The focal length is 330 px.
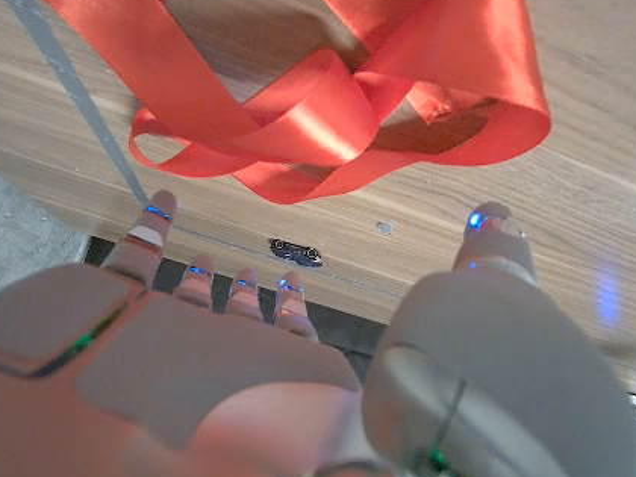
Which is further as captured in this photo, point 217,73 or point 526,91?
point 217,73

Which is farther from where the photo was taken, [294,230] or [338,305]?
[338,305]

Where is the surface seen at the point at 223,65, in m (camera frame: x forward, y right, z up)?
(0.185, -0.053, 0.089)

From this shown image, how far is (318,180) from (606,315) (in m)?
0.38

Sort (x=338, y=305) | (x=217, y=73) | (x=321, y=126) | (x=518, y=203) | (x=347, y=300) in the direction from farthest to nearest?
1. (x=338, y=305)
2. (x=347, y=300)
3. (x=518, y=203)
4. (x=217, y=73)
5. (x=321, y=126)

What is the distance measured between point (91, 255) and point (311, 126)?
0.81 m

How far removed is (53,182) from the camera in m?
0.43

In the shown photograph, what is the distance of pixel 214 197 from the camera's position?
0.35m

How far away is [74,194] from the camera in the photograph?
0.46 meters

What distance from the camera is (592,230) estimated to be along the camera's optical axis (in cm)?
24.7

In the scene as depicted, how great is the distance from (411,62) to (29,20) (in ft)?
0.71

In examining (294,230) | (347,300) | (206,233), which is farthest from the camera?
(347,300)

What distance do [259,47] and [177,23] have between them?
0.139 ft

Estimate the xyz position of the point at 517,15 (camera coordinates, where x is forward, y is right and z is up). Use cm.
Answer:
(11.3, 6.6, 6.9)

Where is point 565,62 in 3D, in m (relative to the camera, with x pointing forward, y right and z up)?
(0.141, 0.103, 0.068)

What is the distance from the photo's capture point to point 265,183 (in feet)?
0.89

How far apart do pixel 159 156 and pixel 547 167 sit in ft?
0.98

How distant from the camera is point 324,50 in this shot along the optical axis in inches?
6.21

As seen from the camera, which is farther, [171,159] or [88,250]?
[88,250]

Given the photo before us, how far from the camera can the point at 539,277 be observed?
34.2 cm

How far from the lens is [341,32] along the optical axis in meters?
0.15

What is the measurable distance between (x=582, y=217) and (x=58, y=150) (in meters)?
0.47

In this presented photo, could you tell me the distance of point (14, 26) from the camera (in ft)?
0.64
